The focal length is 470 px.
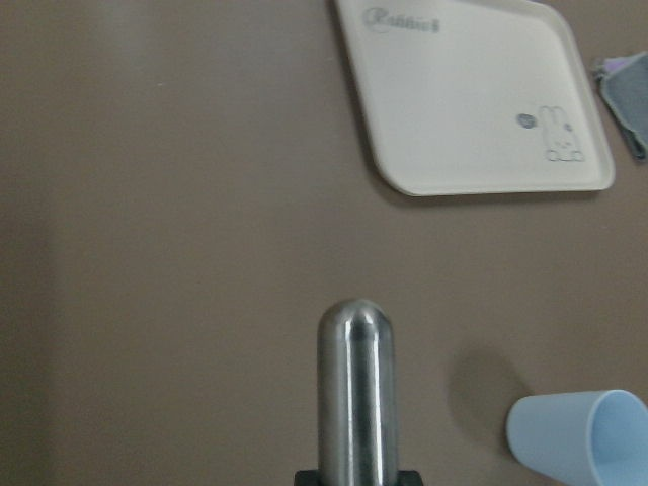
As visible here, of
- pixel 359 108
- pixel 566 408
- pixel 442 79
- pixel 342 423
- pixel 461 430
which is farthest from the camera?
pixel 442 79

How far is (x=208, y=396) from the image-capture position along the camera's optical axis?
0.961ft

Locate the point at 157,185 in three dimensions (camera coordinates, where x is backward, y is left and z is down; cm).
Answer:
(-30.9, 10.9, -3.9)

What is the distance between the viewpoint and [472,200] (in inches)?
16.86

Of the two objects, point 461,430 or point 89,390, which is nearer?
point 89,390

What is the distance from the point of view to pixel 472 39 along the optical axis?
1.566 feet

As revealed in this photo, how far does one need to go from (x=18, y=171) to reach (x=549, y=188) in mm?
448

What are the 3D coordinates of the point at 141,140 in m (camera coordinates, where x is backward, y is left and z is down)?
(-0.311, 0.121, -0.070)

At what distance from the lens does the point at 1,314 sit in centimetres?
25.6

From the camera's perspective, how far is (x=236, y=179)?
1.095ft

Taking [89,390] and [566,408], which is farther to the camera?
[566,408]

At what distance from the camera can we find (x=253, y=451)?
297 millimetres

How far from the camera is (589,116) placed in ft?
1.729

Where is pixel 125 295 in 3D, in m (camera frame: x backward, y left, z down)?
(-0.285, 0.121, 0.030)

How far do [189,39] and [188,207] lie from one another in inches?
5.03

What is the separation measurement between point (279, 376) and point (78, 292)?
13.5 cm

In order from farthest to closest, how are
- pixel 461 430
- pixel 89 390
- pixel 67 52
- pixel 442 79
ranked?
pixel 442 79 > pixel 461 430 > pixel 67 52 > pixel 89 390

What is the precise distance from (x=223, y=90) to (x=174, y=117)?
0.144 ft

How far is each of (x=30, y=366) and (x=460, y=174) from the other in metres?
0.356

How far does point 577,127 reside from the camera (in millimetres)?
520

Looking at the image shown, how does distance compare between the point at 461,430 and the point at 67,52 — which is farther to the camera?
the point at 461,430

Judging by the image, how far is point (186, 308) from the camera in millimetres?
299

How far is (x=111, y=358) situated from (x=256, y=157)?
0.166 m
